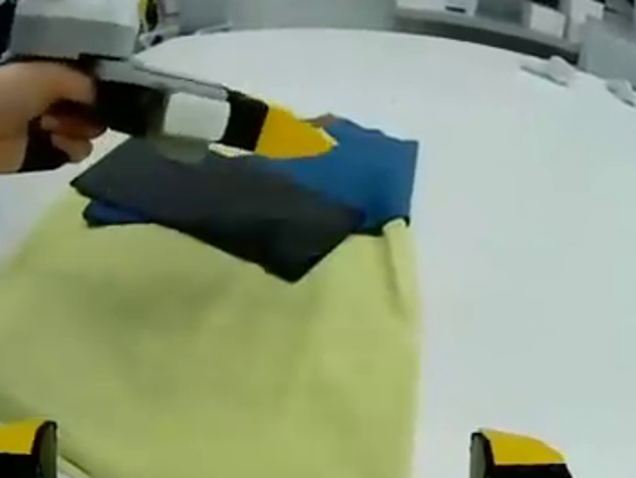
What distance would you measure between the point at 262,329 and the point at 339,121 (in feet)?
0.95

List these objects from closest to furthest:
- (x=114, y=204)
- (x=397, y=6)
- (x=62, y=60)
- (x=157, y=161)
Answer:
(x=62, y=60)
(x=114, y=204)
(x=157, y=161)
(x=397, y=6)

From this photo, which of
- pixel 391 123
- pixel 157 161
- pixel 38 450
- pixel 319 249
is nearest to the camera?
pixel 38 450

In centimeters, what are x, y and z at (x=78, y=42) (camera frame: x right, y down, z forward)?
(-10.3, -9.2, 13.0)

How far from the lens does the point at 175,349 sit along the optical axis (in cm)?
20.9

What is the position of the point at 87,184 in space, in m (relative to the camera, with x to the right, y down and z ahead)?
(-0.230, -0.058, 0.330)

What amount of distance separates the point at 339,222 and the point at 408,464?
0.18 m

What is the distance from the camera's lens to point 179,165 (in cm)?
36.6

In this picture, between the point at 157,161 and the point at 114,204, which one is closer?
the point at 114,204

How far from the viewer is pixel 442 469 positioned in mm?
157

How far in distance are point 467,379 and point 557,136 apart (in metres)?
0.43

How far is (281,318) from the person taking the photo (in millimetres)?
229

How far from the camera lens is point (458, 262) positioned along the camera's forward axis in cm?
26.7

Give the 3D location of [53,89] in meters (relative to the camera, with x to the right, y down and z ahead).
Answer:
(-0.117, -0.071, 0.132)

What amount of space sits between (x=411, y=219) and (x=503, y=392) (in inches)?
6.20

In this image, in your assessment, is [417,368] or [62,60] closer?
[62,60]

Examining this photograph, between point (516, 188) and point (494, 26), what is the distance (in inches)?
74.70

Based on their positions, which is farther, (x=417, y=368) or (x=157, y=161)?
(x=157, y=161)

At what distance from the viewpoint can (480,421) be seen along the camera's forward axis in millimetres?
176

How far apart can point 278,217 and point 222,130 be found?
12.3cm

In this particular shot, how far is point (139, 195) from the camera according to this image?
1.060 feet

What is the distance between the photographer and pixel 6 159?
0.14 metres

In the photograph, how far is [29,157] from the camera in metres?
0.15
